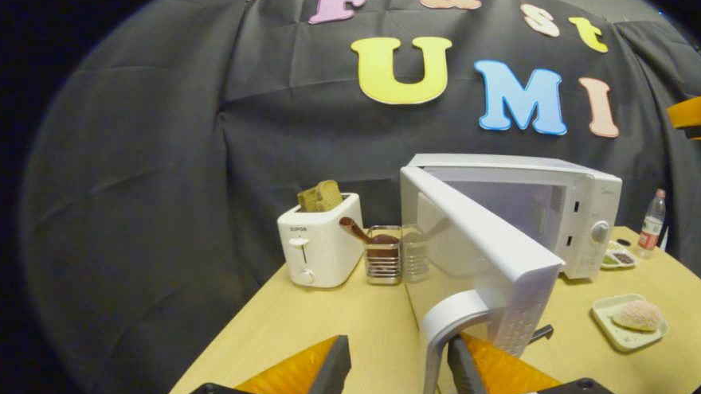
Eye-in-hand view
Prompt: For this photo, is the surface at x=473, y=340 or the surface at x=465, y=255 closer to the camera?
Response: The surface at x=473, y=340.

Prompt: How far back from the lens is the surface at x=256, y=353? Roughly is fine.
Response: 0.32m.

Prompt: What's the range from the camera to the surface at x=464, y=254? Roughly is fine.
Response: 0.14m.

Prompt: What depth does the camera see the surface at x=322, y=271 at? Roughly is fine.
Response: 0.50m.

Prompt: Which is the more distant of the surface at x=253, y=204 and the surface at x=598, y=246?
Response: The surface at x=253, y=204.

